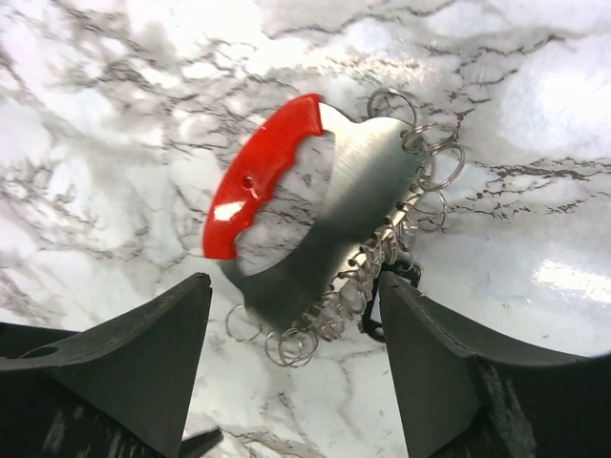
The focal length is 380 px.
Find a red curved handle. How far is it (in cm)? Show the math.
Position in the image: (249, 181)
Endpoints: (236, 157), (274, 184)
Size in pixels = √((274 − 236)² + (184 − 157)²) = 47 px
Real size ≈ 2.6 cm
Depth = focal length × real size / size in pixels = 380 × 2.6 / 47 = 21.0 cm
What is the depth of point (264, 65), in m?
0.19
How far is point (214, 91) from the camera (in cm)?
20.5
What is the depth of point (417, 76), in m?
0.16
